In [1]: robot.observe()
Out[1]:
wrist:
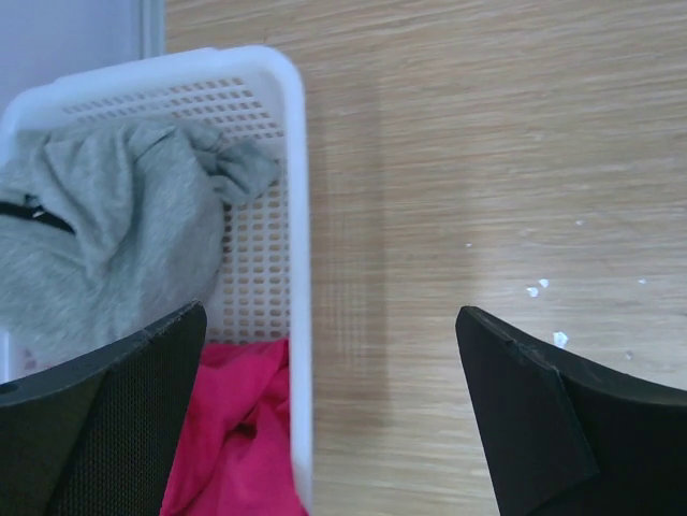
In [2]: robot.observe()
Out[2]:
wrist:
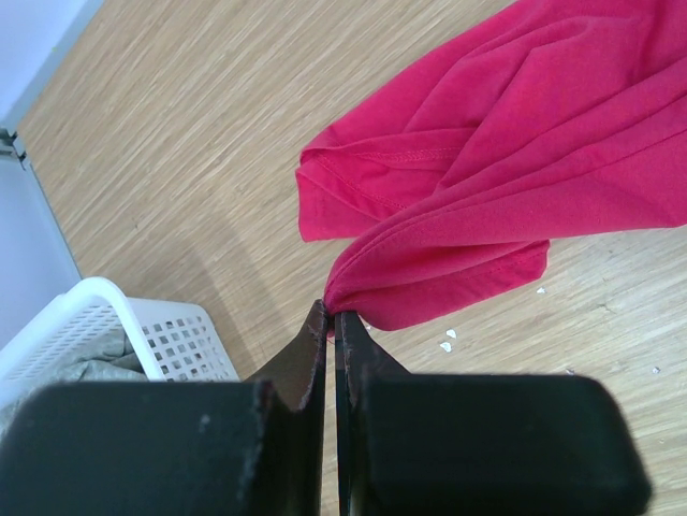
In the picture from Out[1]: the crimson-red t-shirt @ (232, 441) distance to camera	11.1 inches
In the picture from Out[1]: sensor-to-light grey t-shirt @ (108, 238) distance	11.7 inches
